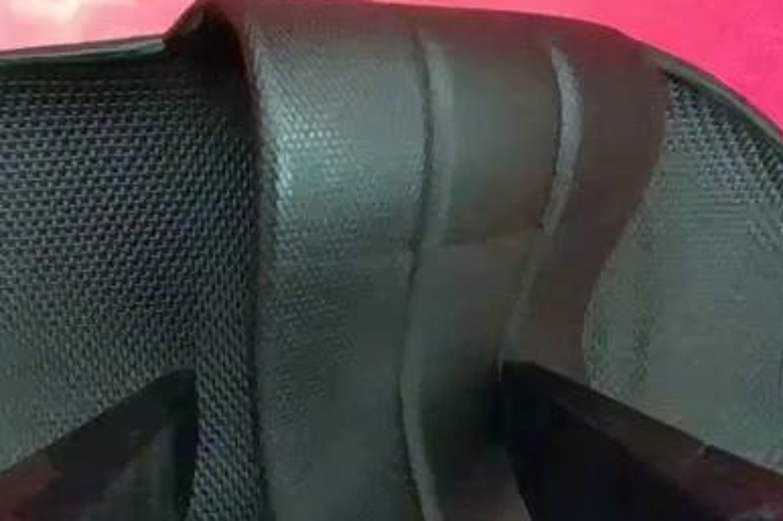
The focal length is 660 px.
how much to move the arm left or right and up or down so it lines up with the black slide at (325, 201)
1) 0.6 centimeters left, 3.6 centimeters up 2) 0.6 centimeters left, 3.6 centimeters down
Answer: 1
